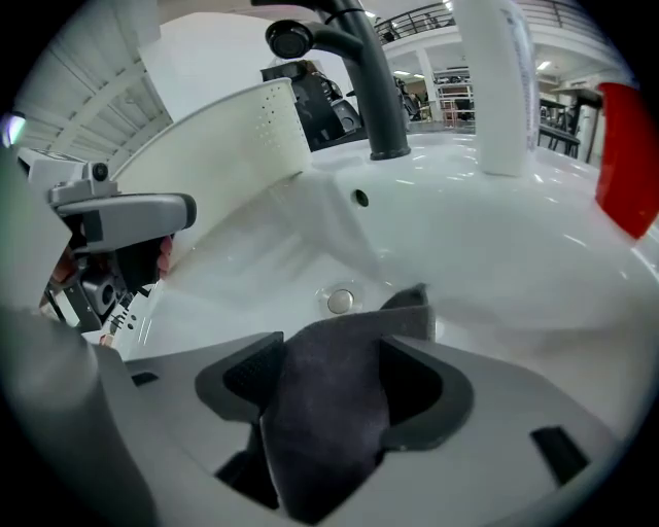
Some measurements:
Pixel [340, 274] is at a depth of 22.8 centimetres.
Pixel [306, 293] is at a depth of 22.9 centimetres.
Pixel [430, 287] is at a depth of 13.7 centimetres.
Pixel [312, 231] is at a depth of 26.4 centimetres.
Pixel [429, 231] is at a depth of 11.1 centimetres.
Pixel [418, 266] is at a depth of 13.8 centimetres.
